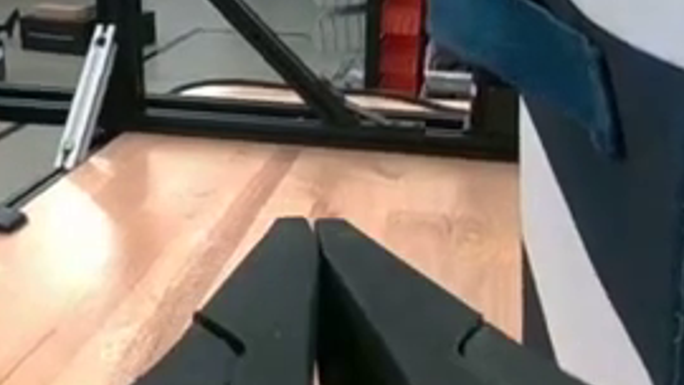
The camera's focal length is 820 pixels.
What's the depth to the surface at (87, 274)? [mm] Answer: 519 millimetres.
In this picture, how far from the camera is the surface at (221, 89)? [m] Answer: 0.853 metres.
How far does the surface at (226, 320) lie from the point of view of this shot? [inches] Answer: 2.9 inches.
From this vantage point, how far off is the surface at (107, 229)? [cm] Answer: 58.0 centimetres.
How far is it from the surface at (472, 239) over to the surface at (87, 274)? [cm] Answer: 25.9 centimetres.
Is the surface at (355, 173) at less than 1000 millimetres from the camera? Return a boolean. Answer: True
